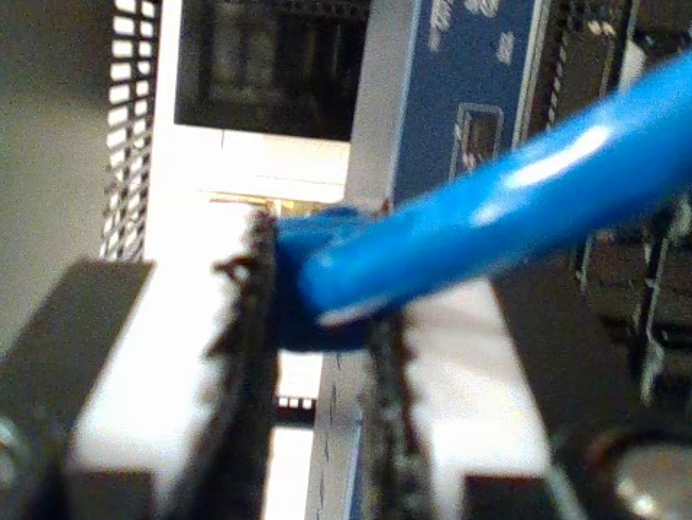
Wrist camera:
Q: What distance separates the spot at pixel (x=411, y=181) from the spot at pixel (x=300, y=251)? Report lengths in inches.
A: 9.5 in
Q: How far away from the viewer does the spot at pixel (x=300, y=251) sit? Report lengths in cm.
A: 10.0 cm
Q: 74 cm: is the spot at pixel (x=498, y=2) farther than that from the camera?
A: no
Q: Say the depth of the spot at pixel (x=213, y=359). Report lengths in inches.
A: 3.0 in
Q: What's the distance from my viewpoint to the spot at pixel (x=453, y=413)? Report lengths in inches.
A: 2.7 in
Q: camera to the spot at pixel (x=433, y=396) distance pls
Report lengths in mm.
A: 71 mm
